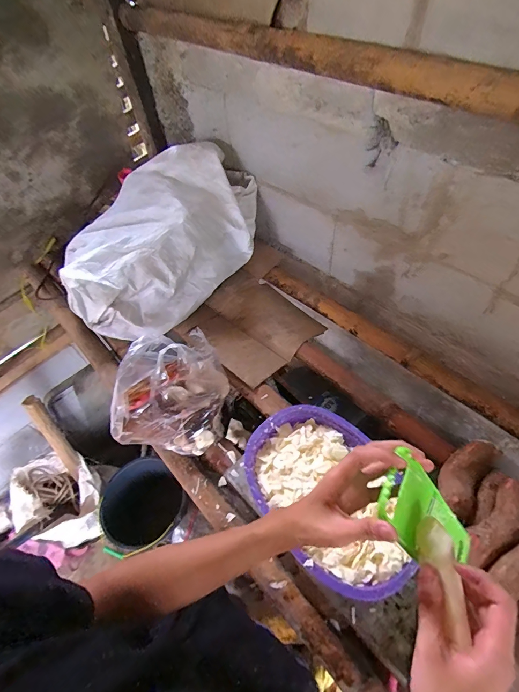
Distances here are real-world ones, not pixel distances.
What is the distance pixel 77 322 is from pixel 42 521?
2.513 ft

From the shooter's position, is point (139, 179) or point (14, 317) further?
point (14, 317)

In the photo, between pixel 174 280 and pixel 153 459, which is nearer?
pixel 174 280

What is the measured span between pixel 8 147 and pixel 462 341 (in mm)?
1299

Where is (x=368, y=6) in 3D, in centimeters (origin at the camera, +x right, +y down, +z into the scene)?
(16.3, -51.1, 51.8)

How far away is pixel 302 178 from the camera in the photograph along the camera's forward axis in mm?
923

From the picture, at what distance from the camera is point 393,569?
0.49m

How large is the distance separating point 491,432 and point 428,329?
1.125 feet

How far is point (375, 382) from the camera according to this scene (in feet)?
3.80

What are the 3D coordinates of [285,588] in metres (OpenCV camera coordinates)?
(0.041, 0.379, 0.539)

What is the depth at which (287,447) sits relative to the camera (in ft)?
2.02

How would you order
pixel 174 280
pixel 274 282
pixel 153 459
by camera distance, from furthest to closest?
pixel 153 459
pixel 274 282
pixel 174 280

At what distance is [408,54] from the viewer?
501mm

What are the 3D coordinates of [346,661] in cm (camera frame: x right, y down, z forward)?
(12.4, 44.7, 48.9)

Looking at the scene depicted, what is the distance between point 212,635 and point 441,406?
87.0 centimetres

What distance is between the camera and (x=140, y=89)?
1.11 meters

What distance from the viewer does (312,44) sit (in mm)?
599

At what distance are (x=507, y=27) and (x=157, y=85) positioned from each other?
99.7cm

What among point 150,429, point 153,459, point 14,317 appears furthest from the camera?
point 153,459

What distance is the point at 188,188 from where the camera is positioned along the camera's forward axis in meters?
0.94

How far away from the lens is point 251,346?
86.8cm

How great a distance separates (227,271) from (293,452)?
0.54m

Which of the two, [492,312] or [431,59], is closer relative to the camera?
[431,59]
